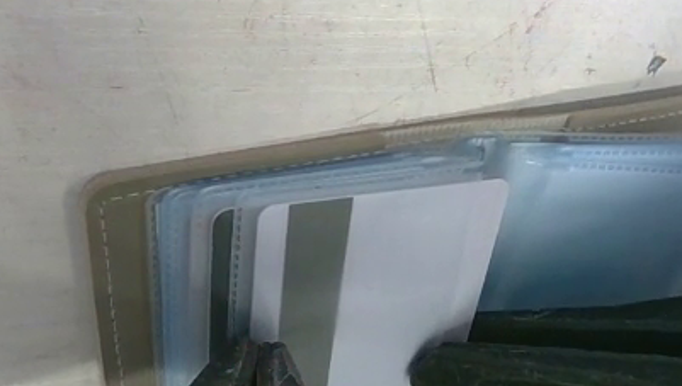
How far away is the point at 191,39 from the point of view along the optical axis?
11.8cm

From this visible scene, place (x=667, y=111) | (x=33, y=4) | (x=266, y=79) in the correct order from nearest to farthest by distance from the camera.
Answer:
(x=33, y=4) → (x=266, y=79) → (x=667, y=111)

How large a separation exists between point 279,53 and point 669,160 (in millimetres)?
95

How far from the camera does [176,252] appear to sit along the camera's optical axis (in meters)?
0.134

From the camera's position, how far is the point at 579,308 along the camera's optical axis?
0.581ft

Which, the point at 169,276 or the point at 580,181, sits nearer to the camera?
the point at 169,276

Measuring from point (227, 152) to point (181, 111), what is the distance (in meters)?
0.013

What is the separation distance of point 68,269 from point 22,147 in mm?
26

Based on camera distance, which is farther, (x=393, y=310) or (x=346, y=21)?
(x=393, y=310)

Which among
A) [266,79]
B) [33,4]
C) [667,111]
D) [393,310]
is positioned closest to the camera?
[33,4]

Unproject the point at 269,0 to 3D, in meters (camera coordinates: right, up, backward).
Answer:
(-0.012, 0.031, -0.122)

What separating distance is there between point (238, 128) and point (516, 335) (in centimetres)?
8.5

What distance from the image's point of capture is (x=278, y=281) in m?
0.143

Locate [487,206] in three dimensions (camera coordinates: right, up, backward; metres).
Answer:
(0.031, -0.003, -0.159)

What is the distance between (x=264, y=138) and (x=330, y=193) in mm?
17

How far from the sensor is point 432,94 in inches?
5.88

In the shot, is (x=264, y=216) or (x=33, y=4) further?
(x=264, y=216)

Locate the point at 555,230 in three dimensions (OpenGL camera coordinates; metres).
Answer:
(0.048, -0.009, -0.172)

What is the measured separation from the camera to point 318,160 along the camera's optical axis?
144 mm

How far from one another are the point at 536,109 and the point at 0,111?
11.0cm

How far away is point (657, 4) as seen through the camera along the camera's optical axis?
0.167 m

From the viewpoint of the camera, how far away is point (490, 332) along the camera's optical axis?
0.175 m

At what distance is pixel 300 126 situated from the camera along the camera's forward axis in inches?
5.42
